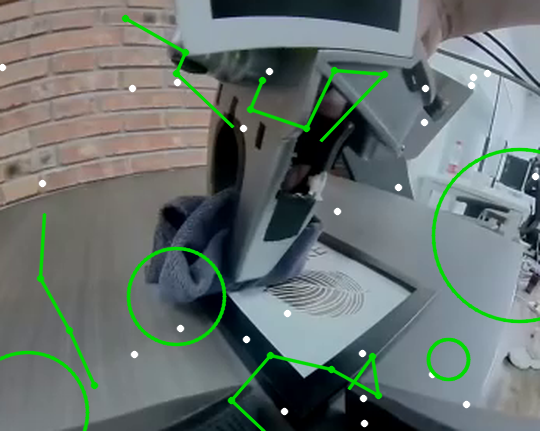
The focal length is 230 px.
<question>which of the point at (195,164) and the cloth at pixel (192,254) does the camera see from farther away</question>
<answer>The point at (195,164).</answer>
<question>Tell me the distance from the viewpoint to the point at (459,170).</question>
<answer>120.7cm.</answer>
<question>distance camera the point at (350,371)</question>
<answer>9.8cm.</answer>
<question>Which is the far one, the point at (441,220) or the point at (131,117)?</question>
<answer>The point at (131,117).</answer>
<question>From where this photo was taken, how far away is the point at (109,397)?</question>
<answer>8.5cm.</answer>
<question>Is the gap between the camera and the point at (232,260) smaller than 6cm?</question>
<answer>No.</answer>
